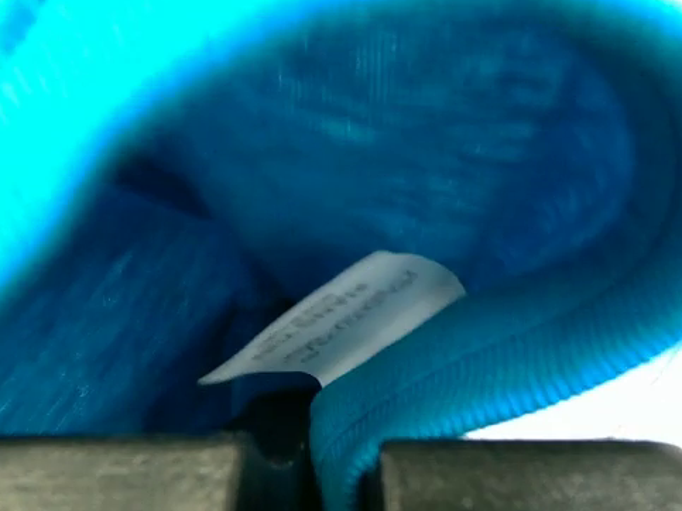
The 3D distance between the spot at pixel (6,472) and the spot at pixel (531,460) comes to 32mm.
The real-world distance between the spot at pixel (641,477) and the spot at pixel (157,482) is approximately 30mm.
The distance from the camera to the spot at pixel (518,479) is 34mm.
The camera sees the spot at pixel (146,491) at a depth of 35mm.
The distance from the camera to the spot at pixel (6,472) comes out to 33mm.
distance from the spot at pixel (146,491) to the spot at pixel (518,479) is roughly 24mm
